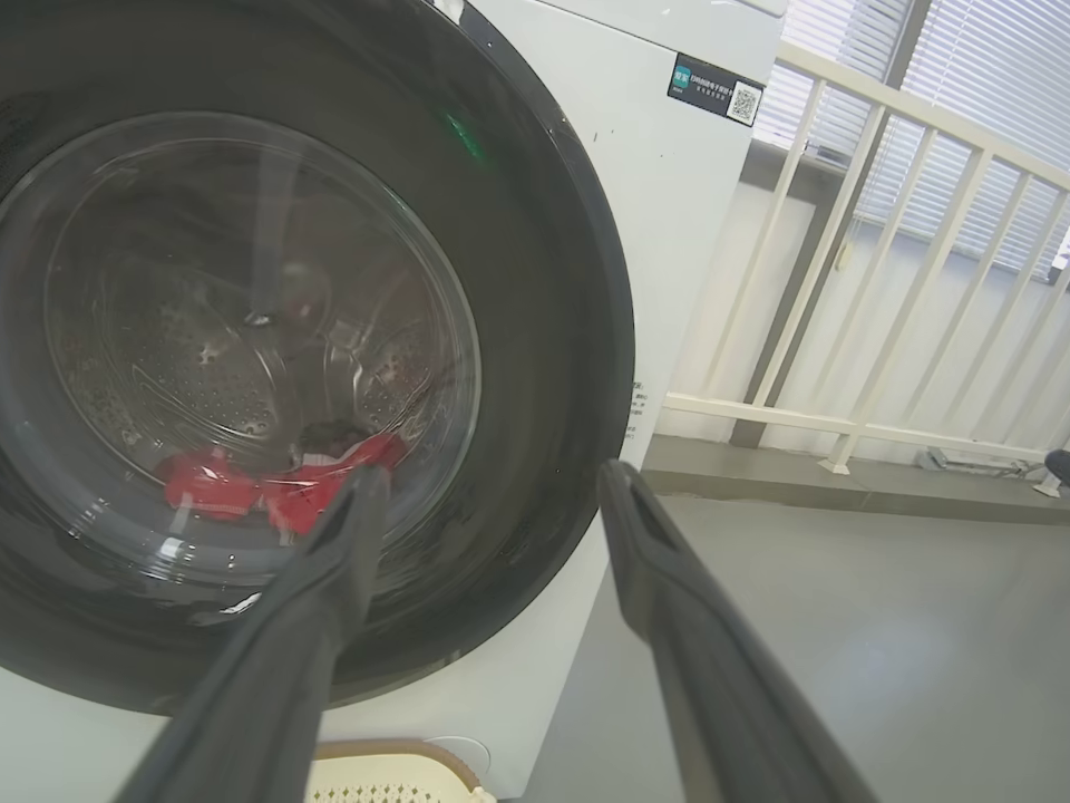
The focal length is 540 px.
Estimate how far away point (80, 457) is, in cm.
37.0
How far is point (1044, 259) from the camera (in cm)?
151.9
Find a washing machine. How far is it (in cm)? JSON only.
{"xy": [221, 249], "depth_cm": 35.3}
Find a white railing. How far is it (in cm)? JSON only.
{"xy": [1019, 444], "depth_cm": 180.0}
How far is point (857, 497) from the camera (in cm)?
152.2
